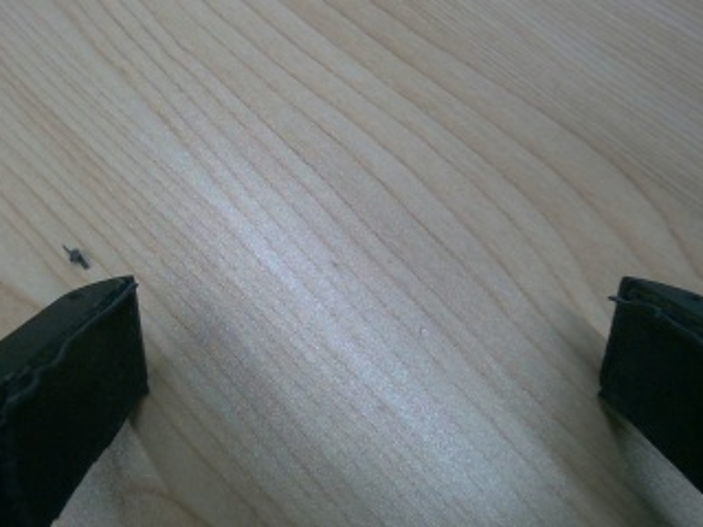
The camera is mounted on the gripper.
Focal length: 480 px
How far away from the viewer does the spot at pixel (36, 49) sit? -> 0.136 m
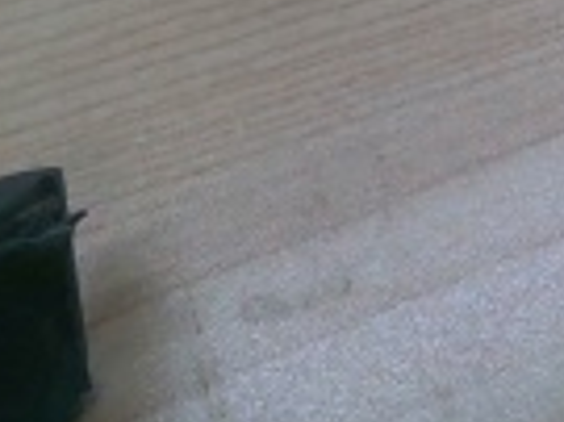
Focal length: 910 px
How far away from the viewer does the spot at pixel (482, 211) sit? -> 0.102 m
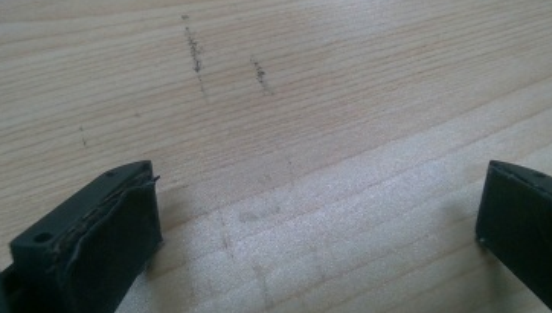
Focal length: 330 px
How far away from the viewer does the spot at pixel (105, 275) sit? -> 0.066 m
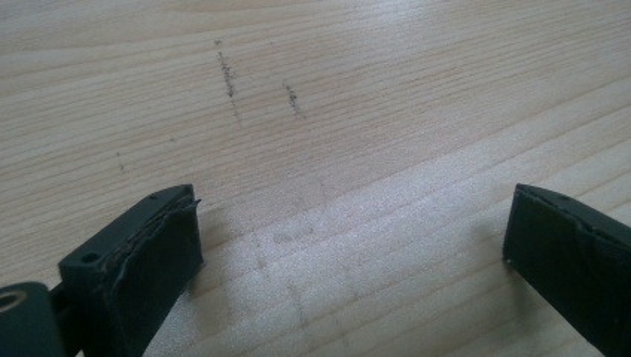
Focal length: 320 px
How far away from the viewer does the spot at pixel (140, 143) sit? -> 0.114 m
